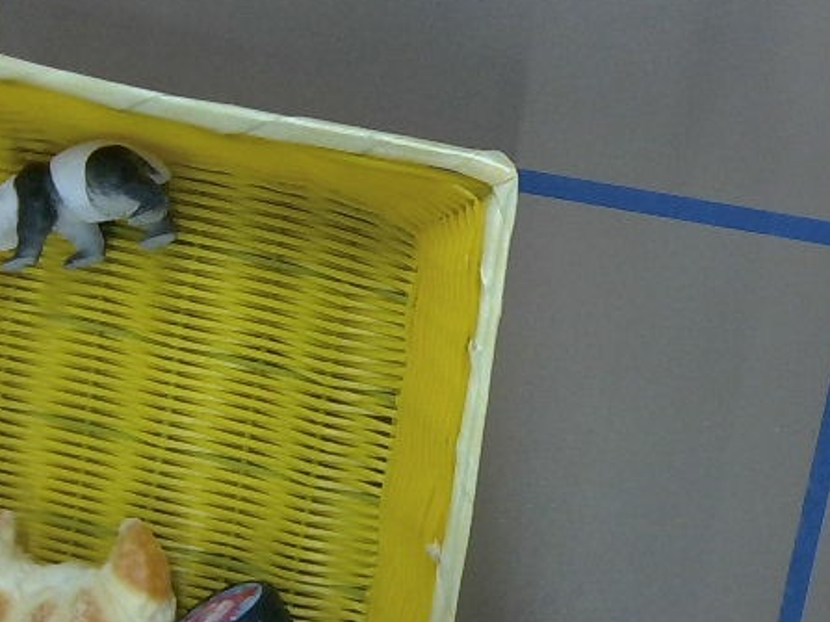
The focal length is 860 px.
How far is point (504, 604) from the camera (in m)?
0.390
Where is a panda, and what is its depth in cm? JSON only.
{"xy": [93, 182], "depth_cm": 34.4}
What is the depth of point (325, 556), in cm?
38.5
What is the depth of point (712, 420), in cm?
38.1
